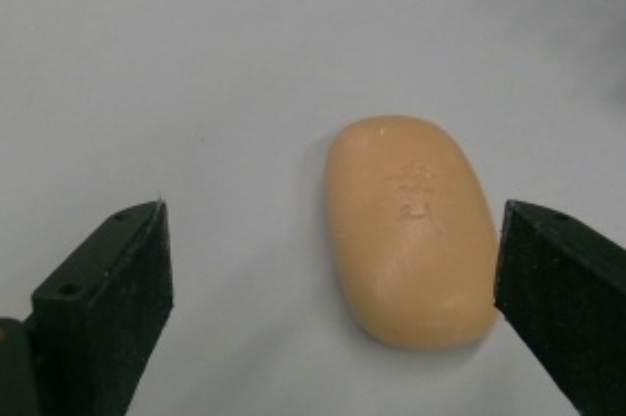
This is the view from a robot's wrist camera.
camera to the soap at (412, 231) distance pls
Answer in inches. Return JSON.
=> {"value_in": 6.2}
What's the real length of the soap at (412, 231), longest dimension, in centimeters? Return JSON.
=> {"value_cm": 8.8}
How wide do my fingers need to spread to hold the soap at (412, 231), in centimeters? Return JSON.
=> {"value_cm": 5.6}
